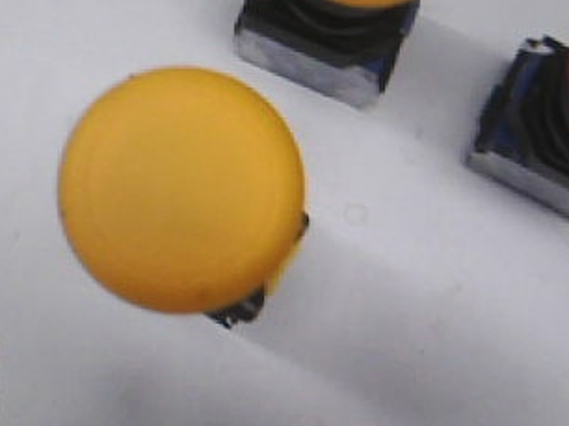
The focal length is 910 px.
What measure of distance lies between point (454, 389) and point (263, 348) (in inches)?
1.79

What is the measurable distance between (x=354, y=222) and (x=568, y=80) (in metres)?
0.068

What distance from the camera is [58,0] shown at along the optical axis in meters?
0.221

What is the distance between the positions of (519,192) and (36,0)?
0.126 metres

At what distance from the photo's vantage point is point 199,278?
13.9 cm

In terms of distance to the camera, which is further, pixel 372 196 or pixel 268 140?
pixel 372 196

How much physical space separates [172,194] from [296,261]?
79mm

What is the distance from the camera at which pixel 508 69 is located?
0.741 ft

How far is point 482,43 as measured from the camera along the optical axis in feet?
0.743

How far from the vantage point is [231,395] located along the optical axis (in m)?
0.210

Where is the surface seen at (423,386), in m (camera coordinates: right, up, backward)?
(0.032, -0.040, -0.212)

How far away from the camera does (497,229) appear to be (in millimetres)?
219

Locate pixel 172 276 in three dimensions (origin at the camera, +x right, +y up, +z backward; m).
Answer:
(-0.017, -0.009, -0.139)

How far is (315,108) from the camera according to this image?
0.222m

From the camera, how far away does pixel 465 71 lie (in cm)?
22.5

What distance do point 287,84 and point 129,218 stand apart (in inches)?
3.63

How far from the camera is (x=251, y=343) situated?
8.35 inches

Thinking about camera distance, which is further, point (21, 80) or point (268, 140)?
point (21, 80)

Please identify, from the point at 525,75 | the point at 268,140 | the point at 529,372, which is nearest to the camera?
the point at 268,140

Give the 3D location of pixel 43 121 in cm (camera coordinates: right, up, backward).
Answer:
(-5.7, 2.2, -21.7)

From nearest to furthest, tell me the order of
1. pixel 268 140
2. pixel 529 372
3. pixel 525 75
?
1. pixel 268 140
2. pixel 525 75
3. pixel 529 372

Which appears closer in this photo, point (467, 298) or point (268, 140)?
point (268, 140)
